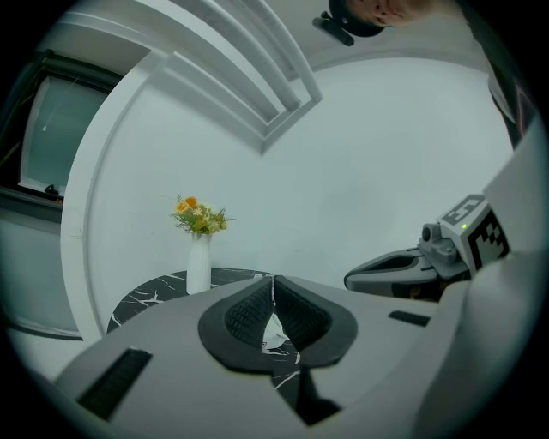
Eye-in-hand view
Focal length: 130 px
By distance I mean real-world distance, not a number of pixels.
The segment joining the spot at (x=367, y=303) and the spot at (x=196, y=235) has a length of 48.8 cm.
Straight-line distance, the spot at (x=353, y=279) to the spot at (x=358, y=243): 53.5 cm.
Measured in 3D, the distance from the spot at (x=232, y=243) to the spot at (x=190, y=241) is 28.8 cm.
